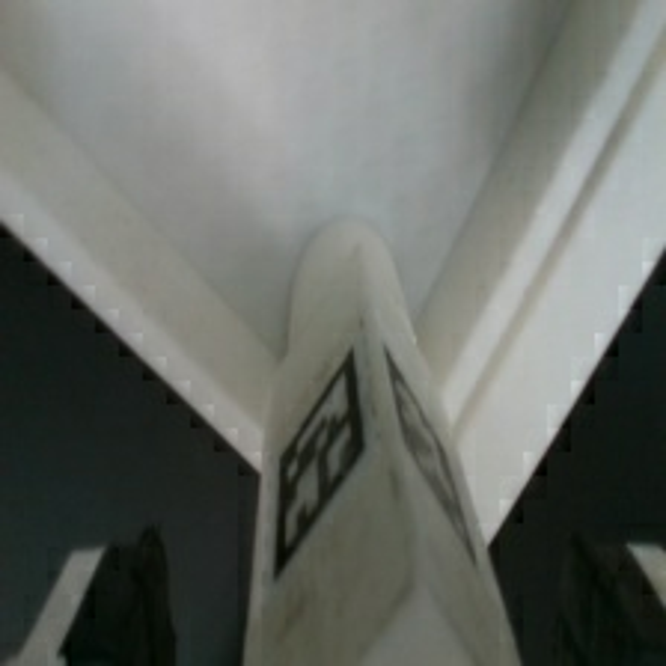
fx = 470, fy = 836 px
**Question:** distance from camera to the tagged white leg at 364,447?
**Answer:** 0.072 m

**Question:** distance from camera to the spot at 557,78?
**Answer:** 0.118 m

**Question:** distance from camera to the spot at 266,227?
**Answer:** 0.132 m

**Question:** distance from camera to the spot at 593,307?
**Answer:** 0.114 m

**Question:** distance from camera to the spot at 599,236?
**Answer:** 0.110 m

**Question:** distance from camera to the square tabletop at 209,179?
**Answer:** 0.128 m

